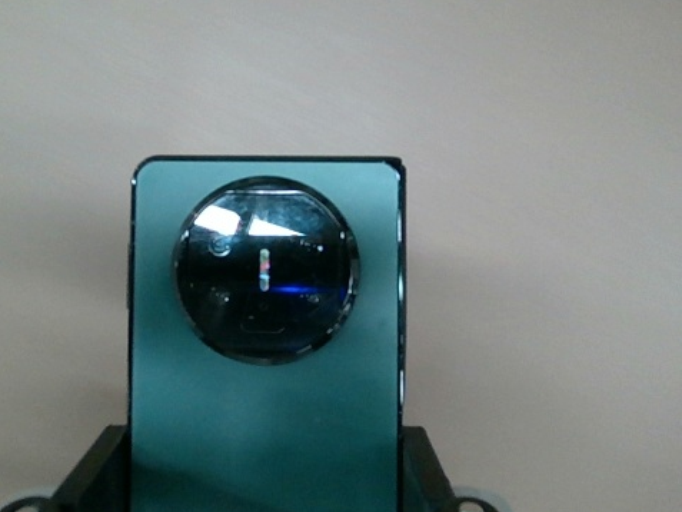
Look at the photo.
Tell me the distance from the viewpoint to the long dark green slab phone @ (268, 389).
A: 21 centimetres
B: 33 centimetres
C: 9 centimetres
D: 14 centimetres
D: 14 centimetres
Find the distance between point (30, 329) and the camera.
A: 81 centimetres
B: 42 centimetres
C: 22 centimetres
C: 22 centimetres
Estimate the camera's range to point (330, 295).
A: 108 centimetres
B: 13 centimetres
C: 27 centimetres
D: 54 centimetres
B: 13 centimetres
